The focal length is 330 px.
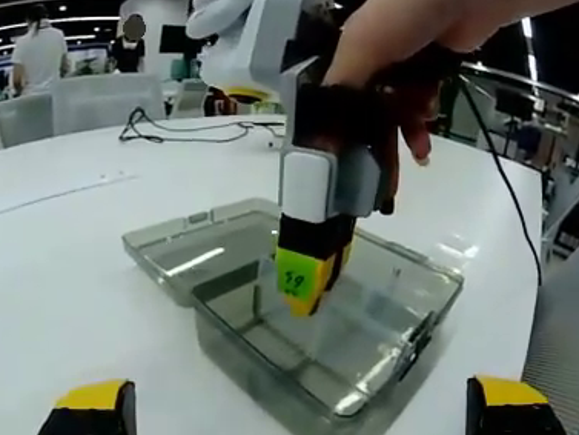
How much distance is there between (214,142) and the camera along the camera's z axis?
0.773 meters

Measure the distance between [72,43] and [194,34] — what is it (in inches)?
242.21

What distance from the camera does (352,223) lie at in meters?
0.178

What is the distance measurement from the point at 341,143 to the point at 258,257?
14.3cm

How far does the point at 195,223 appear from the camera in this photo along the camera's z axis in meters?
0.301

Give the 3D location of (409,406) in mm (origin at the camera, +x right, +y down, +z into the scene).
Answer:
(73, 114, 163)

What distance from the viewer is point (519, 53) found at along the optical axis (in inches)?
147.42

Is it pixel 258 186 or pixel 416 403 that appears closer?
pixel 416 403

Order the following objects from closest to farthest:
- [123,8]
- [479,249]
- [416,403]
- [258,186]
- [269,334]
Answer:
[416,403] < [269,334] < [479,249] < [258,186] < [123,8]

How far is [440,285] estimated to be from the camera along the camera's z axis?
0.734ft

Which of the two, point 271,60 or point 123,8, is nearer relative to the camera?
point 271,60

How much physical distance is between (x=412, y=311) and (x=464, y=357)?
6.1 cm

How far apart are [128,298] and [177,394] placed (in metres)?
0.100

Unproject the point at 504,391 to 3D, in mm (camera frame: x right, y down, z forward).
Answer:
(73, 58, 80)

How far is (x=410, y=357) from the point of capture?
0.148 m

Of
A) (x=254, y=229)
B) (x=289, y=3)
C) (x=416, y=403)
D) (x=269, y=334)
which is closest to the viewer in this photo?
(x=289, y=3)

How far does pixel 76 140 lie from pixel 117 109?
0.304 m

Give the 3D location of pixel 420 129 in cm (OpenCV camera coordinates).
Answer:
(6.8, -4.7, 15.6)

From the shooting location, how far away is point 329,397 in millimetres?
167

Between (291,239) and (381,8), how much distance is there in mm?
114

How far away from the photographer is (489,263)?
34.6cm

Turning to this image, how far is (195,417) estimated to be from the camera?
0.478 feet
